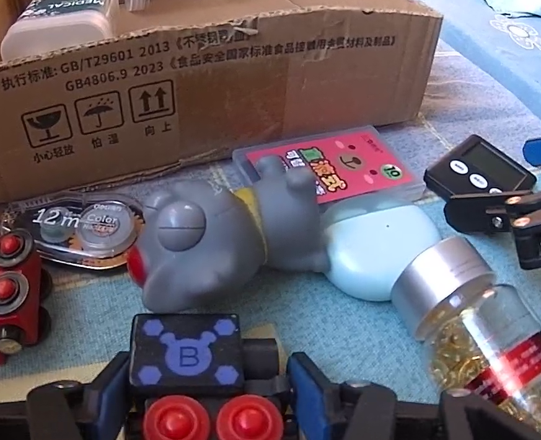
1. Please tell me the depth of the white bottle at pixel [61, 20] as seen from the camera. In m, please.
0.224 m
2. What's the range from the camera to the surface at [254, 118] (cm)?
22.9 cm
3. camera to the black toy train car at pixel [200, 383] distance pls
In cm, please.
12.3 cm
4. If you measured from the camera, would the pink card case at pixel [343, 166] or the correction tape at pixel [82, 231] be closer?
the correction tape
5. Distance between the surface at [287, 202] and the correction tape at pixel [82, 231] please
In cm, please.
9.0 cm
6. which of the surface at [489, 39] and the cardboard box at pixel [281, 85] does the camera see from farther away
the surface at [489, 39]
